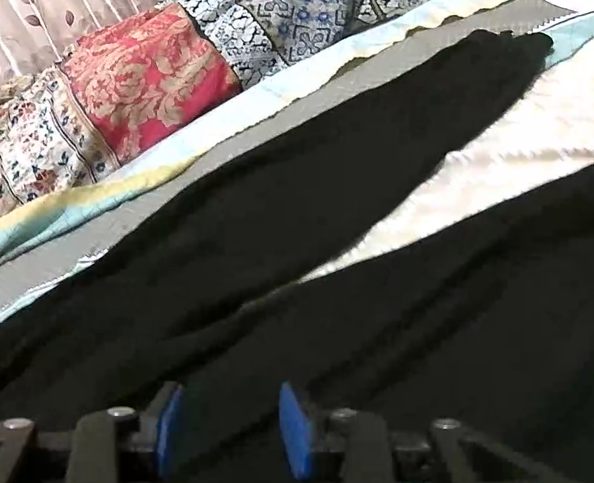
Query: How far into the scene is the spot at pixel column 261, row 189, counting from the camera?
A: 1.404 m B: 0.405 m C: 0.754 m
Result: B
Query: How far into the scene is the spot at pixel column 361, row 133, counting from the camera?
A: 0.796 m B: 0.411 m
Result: B
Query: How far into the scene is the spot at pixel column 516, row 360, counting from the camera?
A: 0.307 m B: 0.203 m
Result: B
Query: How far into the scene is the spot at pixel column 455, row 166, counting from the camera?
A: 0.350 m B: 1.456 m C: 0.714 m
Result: A
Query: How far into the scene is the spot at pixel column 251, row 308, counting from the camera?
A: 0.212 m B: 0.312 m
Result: B
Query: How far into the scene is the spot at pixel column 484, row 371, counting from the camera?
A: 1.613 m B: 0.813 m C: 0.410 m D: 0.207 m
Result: D
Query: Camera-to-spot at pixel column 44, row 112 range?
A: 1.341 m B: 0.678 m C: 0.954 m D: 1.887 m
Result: B
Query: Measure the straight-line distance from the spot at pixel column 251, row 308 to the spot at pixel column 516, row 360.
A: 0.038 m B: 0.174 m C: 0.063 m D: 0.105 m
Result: B
